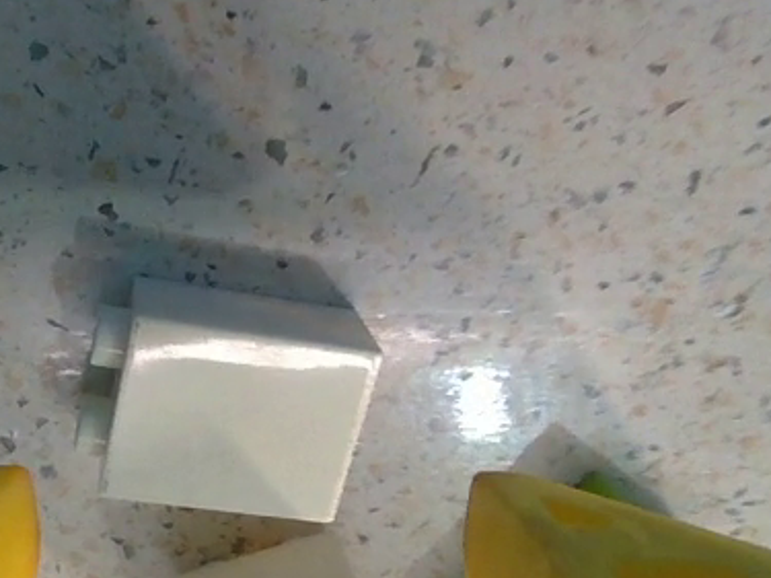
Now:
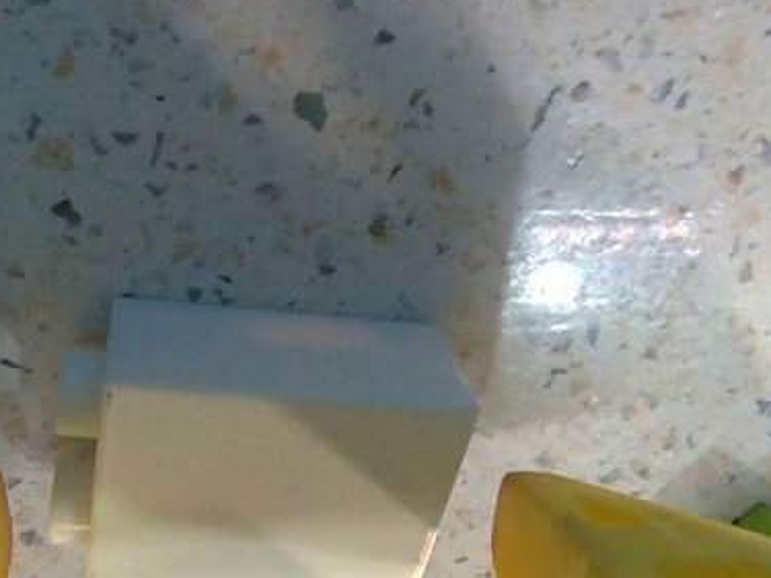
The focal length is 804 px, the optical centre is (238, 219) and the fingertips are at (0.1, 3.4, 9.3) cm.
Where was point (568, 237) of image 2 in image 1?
[445, 251]
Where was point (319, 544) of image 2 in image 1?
[271, 459]
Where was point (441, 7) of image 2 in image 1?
[361, 89]
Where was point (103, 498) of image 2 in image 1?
[120, 419]
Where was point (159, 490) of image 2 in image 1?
[161, 417]
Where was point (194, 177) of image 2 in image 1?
[196, 192]
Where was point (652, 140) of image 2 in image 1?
[498, 186]
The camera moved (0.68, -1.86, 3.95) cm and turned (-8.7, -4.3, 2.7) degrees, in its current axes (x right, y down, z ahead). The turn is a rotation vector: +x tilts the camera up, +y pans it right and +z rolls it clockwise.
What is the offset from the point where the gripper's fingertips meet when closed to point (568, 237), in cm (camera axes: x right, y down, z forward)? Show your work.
In image 1: (445, 251)
Lens distortion: small
Without the rotation = (445, 251) rotated by (8.7, 4.3, -2.7) degrees = (511, 116)
Parallax in y = 116 - 237 = -121 px
Pixels from centre = 116 - 219 = -103 px
Depth = (focal length * move down - pixels from centre * move ahead) / parallax = (804 * (-1.86) - (-103) * 3.95) / (-121) = (-1495.44 - (-406.85)) / (-121) = -1088.59 / (-121) = 9.0 cm
Right of the camera = (x - centre x) * depth / focal length = (568 - 238) * 9.0 / 804 = 3.7 cm
Down from the camera = (y - centre y) * depth / focal length = (237 - 219) * 9.0 / 804 = 0.2 cm
From the fingertips = (right, down, depth) - fingertips = (3.7, 0.2, 9.0) - (0.1, 3.4, 9.3) = (3.6, -3.2, -0.3) cm
If I closed now, would that point be between the fingertips? no
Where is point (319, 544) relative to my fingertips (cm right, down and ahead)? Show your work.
In image 1: (271, 459)
Lens distortion: small
Without the rotation = (271, 459) rotated by (8.7, 4.3, -2.7) degrees = (338, 329)
Parallax in y = 329 - 544 = -215 px
Pixels from centre = 329 - 219 = 110 px
Depth = (focal length * move down - pixels from centre * move ahead) / parallax = (804 * (-1.86) - 110 * 3.95) / (-215) = (-1495.44 - 434.5) / (-215) = -1929.94 / (-215) = 9.0 cm
Right of the camera = (x - centre x) * depth / focal length = (319 - 238) * 9.0 / 804 = 0.9 cm
Down from the camera = (y - centre y) * depth / focal length = (544 - 219) * 9.0 / 804 = 3.6 cm
From the fingertips = (right, down, depth) - fingertips = (0.9, 3.6, 9.0) - (0.1, 3.4, 9.3) = (0.8, 0.2, -0.3) cm
If I closed now, would that point be between the fingertips? yes
